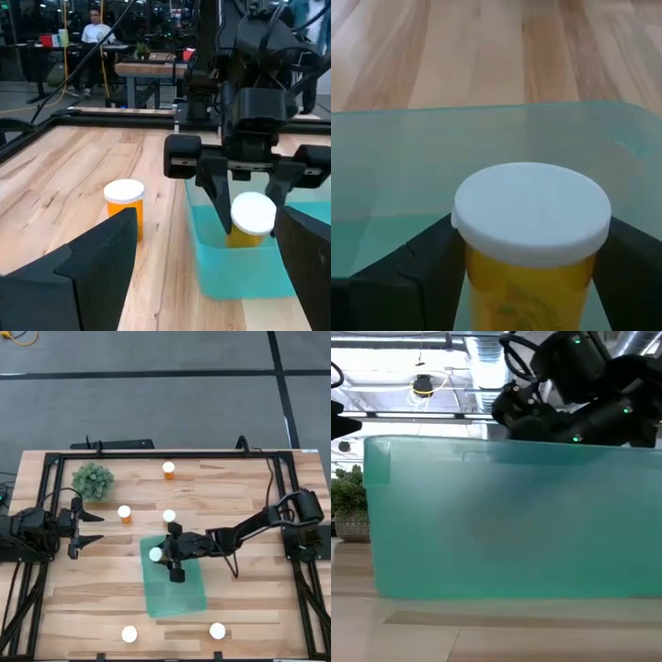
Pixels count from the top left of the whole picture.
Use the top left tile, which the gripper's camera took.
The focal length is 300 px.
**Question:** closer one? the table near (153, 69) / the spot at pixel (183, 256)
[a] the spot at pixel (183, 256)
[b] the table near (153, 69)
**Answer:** a

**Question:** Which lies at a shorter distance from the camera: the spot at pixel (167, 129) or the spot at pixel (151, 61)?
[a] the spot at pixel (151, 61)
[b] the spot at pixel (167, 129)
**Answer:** b

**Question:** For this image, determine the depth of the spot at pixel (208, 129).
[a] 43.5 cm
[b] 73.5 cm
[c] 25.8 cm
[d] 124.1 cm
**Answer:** b

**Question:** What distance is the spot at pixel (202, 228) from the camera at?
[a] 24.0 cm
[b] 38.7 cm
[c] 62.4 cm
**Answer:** b

